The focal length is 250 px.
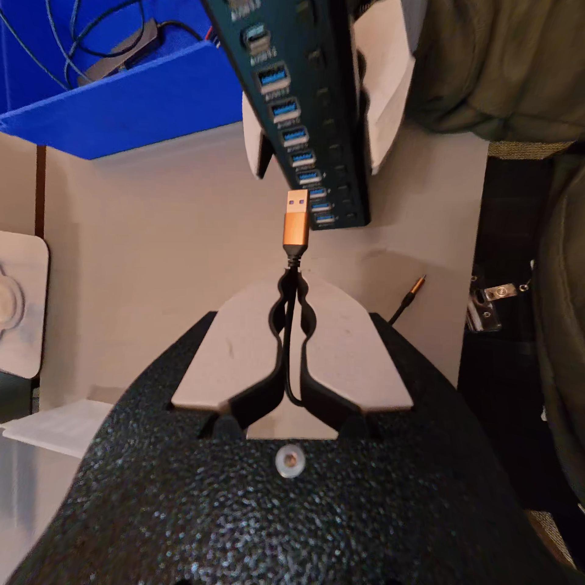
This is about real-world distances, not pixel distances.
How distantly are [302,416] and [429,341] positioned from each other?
0.162m

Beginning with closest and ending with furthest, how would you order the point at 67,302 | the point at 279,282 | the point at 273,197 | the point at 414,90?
the point at 279,282, the point at 414,90, the point at 273,197, the point at 67,302

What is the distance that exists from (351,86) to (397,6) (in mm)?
70

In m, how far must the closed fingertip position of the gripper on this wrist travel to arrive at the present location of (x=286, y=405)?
0.202

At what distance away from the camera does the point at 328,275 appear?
0.271m

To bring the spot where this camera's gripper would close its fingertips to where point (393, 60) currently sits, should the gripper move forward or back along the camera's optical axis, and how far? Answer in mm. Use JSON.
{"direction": "back", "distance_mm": 19}

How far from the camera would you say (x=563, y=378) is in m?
0.201

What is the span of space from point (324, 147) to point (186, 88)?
0.187 meters

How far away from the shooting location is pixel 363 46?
0.130 m

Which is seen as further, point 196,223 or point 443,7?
point 196,223

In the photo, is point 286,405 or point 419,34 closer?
point 419,34

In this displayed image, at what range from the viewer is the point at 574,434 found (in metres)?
0.214

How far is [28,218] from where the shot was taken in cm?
38.9

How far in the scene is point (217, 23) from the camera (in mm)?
92

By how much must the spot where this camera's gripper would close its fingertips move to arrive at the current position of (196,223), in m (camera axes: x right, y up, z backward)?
(-0.121, 0.077, -0.168)

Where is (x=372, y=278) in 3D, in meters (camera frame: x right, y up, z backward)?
(0.085, 0.015, -0.258)

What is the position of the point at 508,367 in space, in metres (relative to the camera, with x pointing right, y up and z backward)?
(0.217, -0.075, -0.246)

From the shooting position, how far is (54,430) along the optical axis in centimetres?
27.8

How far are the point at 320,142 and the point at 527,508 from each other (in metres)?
0.411

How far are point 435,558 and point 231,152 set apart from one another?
345mm

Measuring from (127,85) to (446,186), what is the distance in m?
0.307

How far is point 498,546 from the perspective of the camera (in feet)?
0.128

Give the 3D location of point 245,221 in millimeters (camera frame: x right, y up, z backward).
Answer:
(-57, 85, -294)

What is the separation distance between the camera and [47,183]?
0.375m

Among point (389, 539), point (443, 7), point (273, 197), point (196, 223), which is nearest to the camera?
point (389, 539)

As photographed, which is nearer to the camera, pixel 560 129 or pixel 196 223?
pixel 560 129

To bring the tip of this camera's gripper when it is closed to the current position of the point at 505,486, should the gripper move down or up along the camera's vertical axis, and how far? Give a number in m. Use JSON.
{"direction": "down", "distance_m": 0.049}
